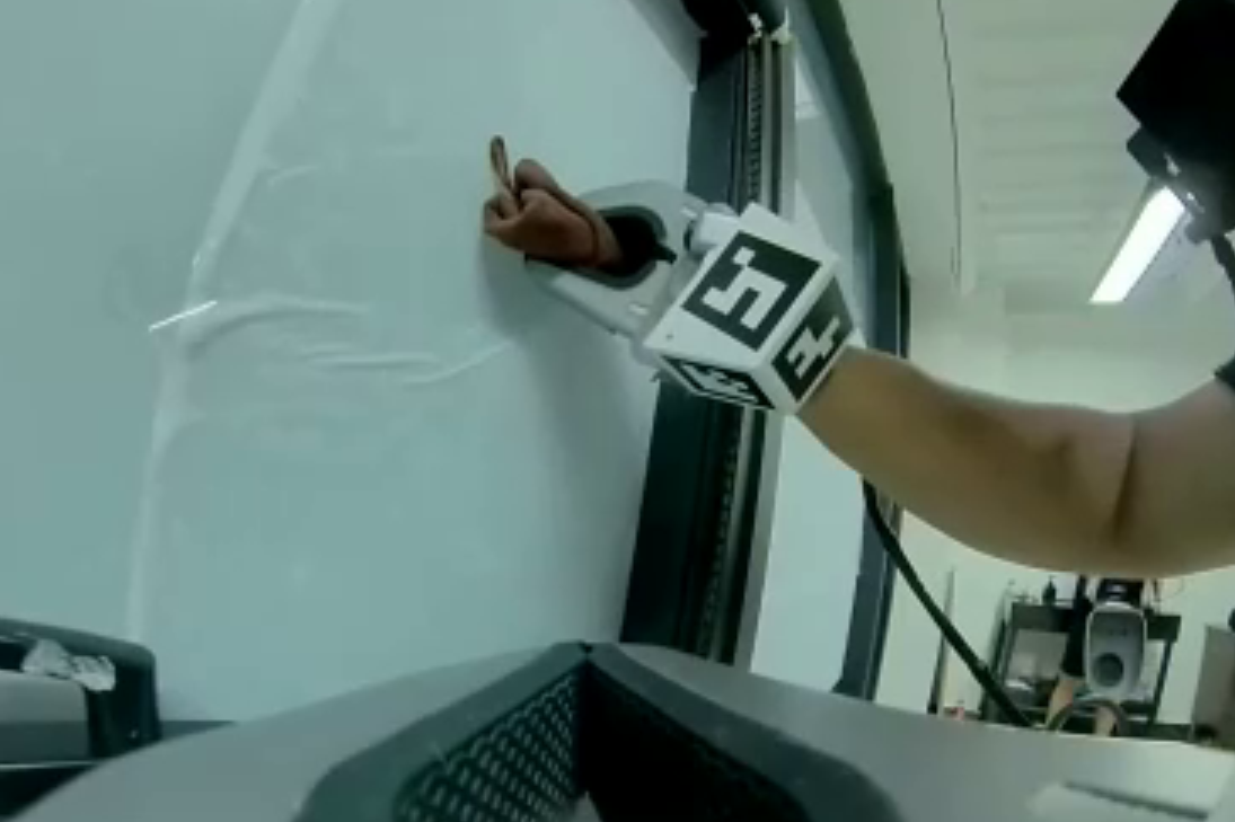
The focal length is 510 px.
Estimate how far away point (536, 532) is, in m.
0.367
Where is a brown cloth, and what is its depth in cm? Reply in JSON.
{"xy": [529, 214], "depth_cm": 29.3}
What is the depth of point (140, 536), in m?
0.173
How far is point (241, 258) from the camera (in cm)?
20.6
